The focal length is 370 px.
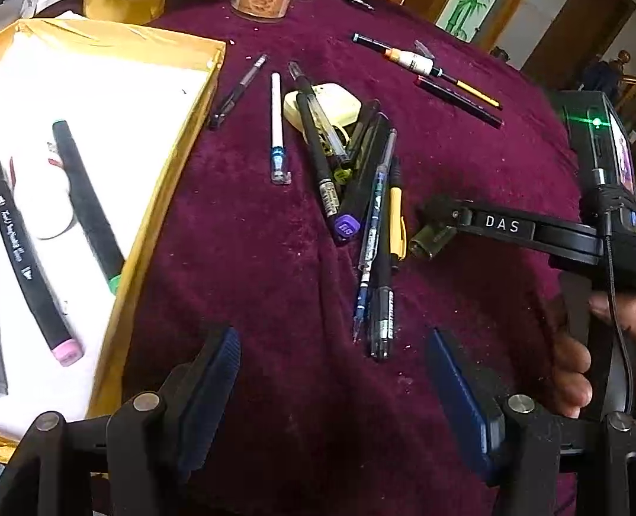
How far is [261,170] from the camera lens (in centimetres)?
25.5

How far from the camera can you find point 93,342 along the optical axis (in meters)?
0.142

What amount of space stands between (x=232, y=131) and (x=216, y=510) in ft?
0.834

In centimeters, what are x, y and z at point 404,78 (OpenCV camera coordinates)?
(11.7, -24.5, 44.5)

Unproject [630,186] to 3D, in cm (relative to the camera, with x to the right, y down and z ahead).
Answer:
(18.0, -3.8, 15.0)

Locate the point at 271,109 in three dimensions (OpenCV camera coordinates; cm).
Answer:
(-4.2, -13.0, 30.0)

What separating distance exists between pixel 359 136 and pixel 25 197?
243 millimetres

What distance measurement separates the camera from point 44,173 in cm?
14.6

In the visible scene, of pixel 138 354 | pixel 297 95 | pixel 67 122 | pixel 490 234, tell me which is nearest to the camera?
pixel 138 354

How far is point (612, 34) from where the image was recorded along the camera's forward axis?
275.2cm

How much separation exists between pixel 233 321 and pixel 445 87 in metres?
0.479

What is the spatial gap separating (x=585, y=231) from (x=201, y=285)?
20.1cm

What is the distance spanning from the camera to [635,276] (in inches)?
5.00

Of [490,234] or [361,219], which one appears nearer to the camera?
[490,234]

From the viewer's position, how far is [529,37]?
328.6 cm

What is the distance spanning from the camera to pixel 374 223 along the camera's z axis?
9.16 inches

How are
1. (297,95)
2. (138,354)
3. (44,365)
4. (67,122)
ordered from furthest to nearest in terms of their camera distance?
(297,95)
(67,122)
(138,354)
(44,365)

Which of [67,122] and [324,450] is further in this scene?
[67,122]

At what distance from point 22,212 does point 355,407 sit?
0.202 meters

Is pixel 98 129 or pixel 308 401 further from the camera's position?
pixel 98 129

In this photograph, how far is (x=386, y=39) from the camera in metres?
0.524

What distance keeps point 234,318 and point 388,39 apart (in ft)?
1.800

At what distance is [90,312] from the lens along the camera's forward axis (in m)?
0.149
